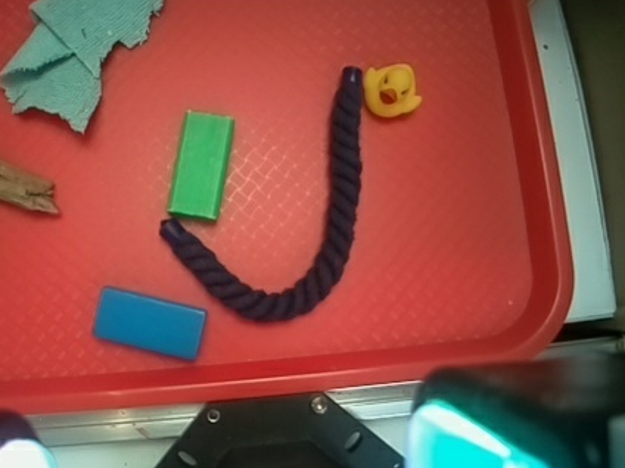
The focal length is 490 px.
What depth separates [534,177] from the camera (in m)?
0.319

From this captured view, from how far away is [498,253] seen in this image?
1.037 ft

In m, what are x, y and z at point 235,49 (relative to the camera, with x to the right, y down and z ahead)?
(-0.048, -0.117, 0.308)

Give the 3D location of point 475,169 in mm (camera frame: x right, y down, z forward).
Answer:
(102, -40, 322)

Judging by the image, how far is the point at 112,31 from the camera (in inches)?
11.46

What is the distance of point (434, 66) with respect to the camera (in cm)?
32.8

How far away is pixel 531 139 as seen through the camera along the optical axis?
0.320 metres

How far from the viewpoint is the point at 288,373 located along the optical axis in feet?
0.899

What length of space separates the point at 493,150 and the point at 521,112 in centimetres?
2.9

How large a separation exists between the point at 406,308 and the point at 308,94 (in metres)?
0.145

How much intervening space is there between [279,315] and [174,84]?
6.16 inches

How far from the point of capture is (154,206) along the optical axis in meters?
0.286

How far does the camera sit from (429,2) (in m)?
0.334

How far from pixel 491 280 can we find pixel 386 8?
186mm

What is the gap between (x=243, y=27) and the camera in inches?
12.23

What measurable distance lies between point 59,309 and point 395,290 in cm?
20.3

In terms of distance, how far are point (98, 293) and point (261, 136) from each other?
0.454 feet

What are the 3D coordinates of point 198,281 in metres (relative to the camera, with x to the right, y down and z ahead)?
(-0.067, 0.028, 0.285)
